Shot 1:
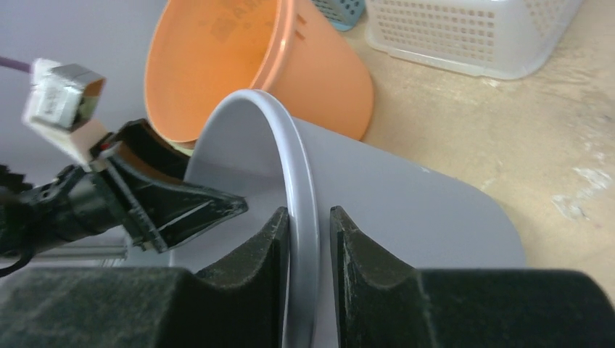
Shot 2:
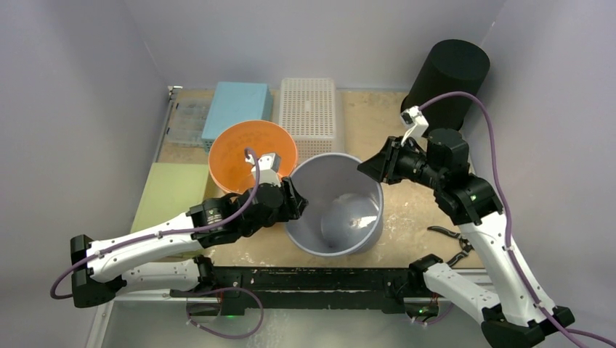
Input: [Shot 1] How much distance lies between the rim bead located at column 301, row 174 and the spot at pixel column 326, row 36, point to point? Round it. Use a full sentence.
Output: A straight line from the rim bead located at column 301, row 174 to the spot at pixel column 326, row 36 would be 26 centimetres long.
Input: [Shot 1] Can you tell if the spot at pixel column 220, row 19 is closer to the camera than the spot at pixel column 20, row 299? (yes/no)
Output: no
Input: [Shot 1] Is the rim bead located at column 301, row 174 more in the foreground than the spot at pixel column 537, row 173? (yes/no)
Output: yes
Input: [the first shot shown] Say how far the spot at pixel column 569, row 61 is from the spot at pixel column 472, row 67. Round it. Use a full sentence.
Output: The spot at pixel column 569, row 61 and the spot at pixel column 472, row 67 are 10 centimetres apart.
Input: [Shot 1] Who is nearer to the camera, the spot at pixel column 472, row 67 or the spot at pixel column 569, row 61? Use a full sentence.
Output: Between the spot at pixel column 472, row 67 and the spot at pixel column 569, row 61, the one more in the foreground is the spot at pixel column 569, row 61.
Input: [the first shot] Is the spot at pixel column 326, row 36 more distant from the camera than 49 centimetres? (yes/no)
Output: no
